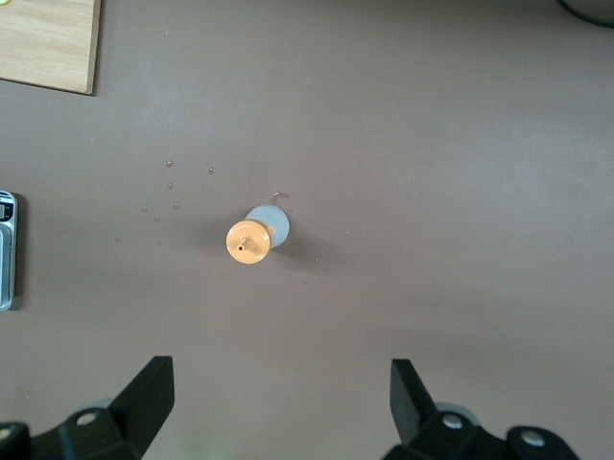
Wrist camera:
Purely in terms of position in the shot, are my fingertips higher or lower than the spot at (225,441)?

higher

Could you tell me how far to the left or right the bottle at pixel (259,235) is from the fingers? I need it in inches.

left: 2 in

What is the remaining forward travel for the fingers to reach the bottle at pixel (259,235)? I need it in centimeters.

about 29 cm

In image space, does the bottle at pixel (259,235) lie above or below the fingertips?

above

